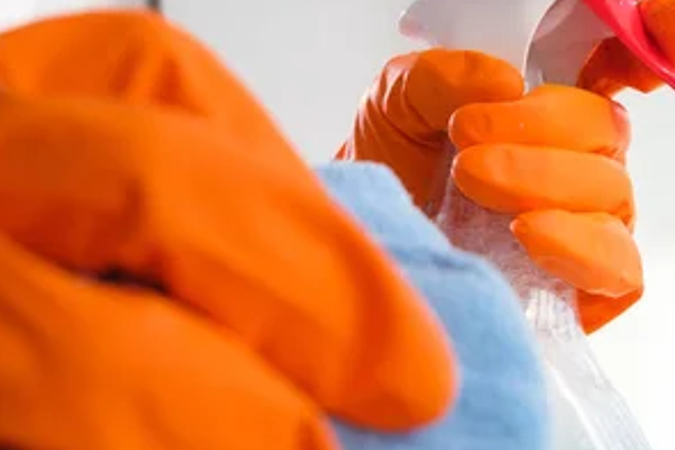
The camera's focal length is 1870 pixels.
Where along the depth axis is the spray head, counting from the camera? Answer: 65.2cm
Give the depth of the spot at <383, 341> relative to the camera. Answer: 42.6cm
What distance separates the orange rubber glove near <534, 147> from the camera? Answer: 61.8cm
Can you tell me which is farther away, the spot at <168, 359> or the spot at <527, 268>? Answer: the spot at <527, 268>
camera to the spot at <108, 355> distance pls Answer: 39.4cm
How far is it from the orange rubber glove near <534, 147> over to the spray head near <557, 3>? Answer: 6.3cm
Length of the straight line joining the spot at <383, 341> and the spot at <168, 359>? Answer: 5.2cm
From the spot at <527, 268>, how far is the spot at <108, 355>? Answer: 25.2cm
